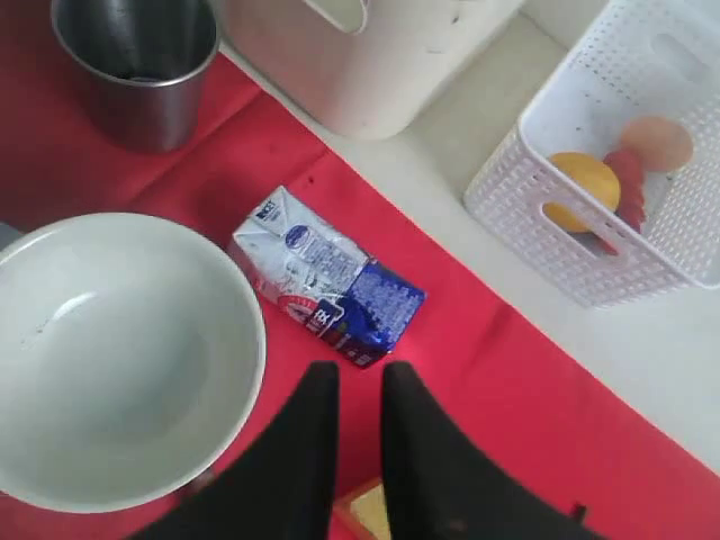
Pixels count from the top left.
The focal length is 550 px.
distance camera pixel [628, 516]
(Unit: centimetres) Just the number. 33.4
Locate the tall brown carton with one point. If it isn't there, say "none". none
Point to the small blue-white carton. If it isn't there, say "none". [326, 281]
